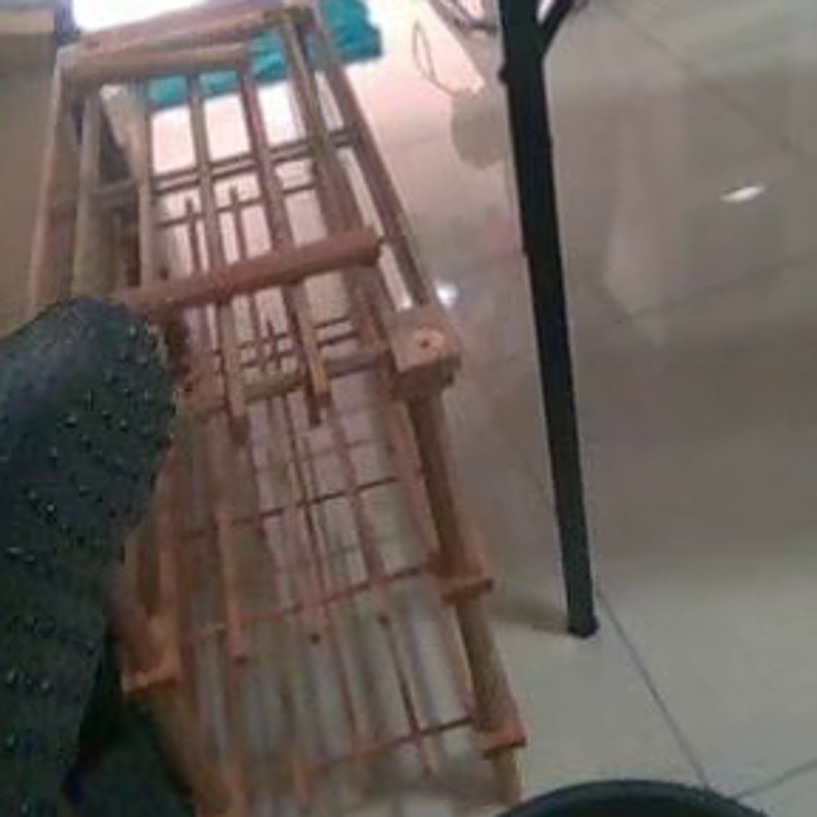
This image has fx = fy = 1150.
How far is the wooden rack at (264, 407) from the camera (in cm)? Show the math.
True span ≈ 63.3 cm
Edges: (171, 19), (355, 783)
Apparent span = sqrt((355 - 171)^2 + (783 - 19)^2) = 786 px
Depth = focal length * true span / apparent span = 1150 * 63.3 / 786 = 92.6 cm
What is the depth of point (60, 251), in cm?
77.8
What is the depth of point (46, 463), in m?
0.08
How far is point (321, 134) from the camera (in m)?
0.84
